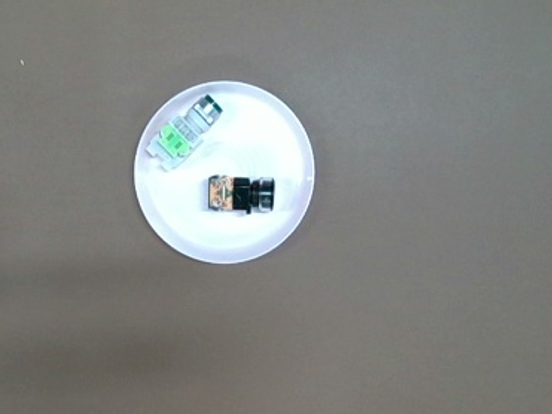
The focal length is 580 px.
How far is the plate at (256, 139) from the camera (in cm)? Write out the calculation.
Real span: about 18.3 cm
Edge pixels: (224, 82), (224, 262)
Apparent span = 262 - 82 = 180 px
Distance from the camera = focal length * real span / apparent span = 580 * 18.3 / 180 = 59.0 cm
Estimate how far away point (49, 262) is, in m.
0.63
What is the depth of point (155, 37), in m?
0.58
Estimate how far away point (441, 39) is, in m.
0.57
